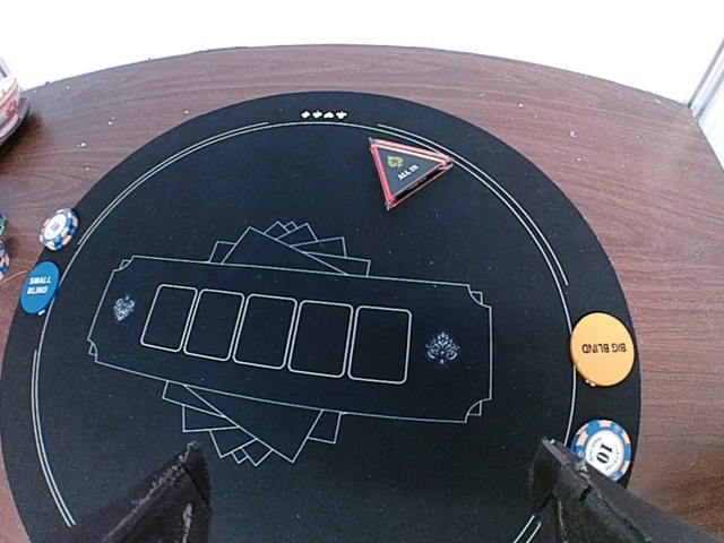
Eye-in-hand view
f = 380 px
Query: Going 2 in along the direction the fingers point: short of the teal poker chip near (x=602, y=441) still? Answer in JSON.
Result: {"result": true}
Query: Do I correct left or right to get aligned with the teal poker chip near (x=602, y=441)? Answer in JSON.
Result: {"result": "right"}
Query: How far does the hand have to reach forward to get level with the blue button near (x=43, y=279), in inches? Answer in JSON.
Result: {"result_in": 6.2}
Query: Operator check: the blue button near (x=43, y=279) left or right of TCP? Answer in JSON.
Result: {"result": "left"}
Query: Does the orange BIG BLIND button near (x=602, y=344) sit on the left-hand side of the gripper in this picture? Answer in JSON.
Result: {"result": false}
